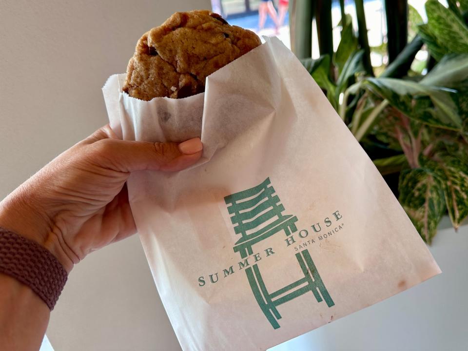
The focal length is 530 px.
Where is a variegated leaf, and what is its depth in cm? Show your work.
Pixel: (422, 200)
Opposite edges: (414, 169), (431, 240)
Size in pixels = sqrt((431 - 414)**2 + (240 - 169)**2) = 73 px
Physical size ~ 11.9 cm
Distance from the camera = focal length * physical size / size in pixels = 530 * 11.9 / 73 = 86.4 cm
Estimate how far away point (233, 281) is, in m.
0.636
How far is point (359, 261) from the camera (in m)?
0.612
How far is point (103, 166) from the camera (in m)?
0.672
